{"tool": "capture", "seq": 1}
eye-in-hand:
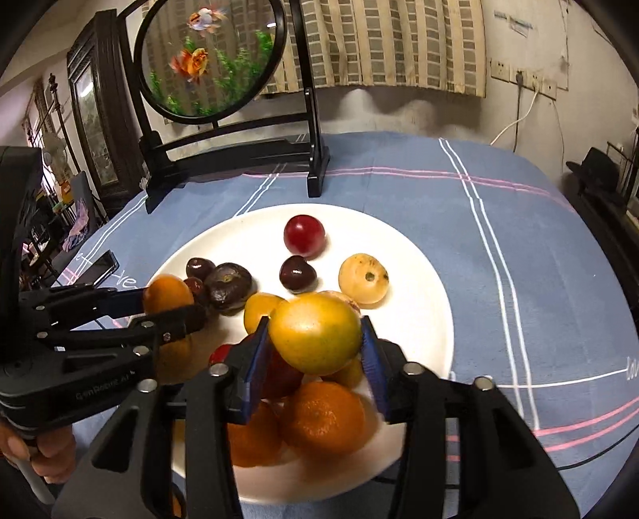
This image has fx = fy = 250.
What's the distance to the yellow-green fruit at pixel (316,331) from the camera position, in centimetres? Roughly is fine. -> 9 cm
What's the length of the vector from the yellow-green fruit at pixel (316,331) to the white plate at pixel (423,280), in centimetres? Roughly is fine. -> 11 cm
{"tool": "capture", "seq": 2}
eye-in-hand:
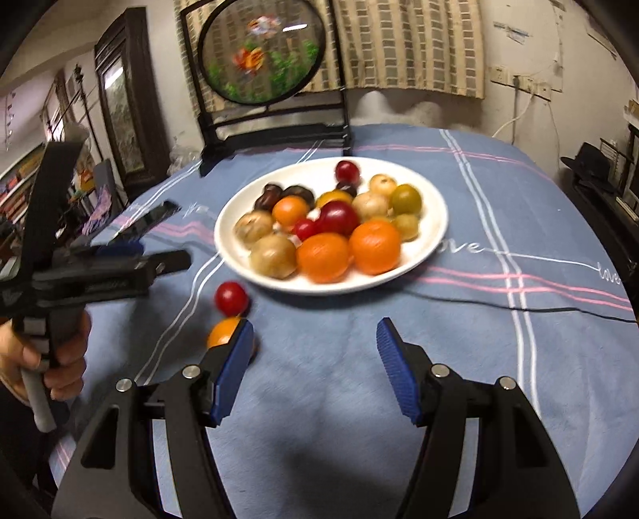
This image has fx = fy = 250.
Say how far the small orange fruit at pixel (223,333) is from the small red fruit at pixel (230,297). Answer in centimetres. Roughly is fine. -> 4 cm
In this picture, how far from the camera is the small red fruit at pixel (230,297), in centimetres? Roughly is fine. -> 19 cm
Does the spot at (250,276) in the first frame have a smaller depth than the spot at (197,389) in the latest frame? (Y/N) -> N
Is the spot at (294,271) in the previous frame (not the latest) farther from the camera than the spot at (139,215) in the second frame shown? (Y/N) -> N
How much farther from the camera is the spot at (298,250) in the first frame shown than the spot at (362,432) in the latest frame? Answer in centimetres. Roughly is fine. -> 10 cm
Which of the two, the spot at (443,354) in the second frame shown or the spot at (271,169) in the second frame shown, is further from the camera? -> the spot at (271,169) in the second frame shown
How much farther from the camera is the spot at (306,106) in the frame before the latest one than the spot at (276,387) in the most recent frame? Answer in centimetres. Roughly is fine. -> 16 cm
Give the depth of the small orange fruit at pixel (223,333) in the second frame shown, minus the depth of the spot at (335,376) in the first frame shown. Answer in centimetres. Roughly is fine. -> 3 cm
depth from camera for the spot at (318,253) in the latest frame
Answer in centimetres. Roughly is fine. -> 19 cm
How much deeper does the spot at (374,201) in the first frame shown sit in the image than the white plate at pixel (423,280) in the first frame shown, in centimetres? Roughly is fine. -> 12 cm
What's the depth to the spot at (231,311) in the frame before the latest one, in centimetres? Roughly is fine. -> 20 cm
